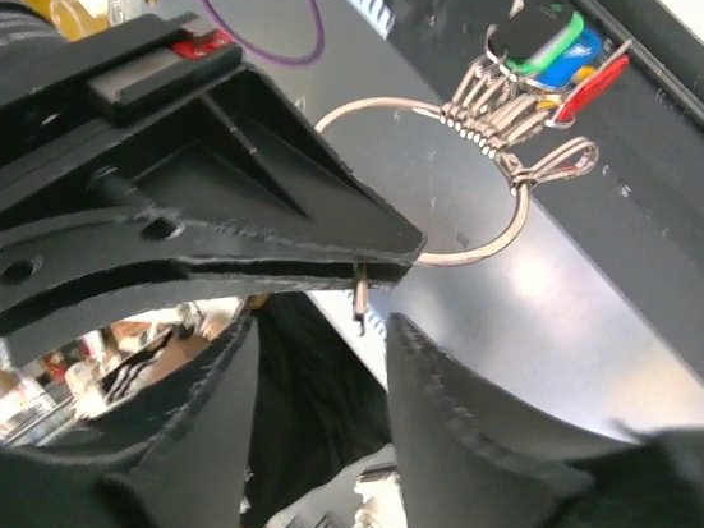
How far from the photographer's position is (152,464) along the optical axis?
0.054m

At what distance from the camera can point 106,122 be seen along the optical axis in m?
0.139

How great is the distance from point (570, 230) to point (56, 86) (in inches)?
15.70

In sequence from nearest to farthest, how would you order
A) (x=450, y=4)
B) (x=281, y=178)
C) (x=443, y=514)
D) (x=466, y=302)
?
(x=443, y=514), (x=281, y=178), (x=450, y=4), (x=466, y=302)

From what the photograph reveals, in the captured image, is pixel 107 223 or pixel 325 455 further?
pixel 325 455

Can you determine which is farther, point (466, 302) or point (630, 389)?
point (466, 302)

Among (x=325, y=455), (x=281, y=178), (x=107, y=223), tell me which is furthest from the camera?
(x=325, y=455)

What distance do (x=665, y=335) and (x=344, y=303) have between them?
42.8 centimetres

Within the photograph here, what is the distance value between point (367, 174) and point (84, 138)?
1.529ft

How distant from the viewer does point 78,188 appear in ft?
0.429

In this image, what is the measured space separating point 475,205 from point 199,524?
0.456 m

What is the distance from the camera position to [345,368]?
1075 mm

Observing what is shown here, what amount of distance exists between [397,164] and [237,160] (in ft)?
1.296

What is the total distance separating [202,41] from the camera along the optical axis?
6.25 inches

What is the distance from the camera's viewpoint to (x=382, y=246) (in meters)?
0.167

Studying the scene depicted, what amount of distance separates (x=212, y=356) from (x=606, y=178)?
1.196ft

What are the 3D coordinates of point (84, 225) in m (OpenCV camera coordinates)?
(-0.061, -0.009, 0.122)

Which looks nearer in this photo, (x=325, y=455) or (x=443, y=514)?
(x=443, y=514)

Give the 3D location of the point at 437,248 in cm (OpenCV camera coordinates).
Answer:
(8.7, -1.6, 57.0)

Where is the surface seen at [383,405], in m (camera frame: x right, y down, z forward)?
(0.058, 0.267, 1.050)

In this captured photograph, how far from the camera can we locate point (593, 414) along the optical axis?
0.546 m

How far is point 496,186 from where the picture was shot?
0.472 m

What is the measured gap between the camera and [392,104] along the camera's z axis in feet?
1.604
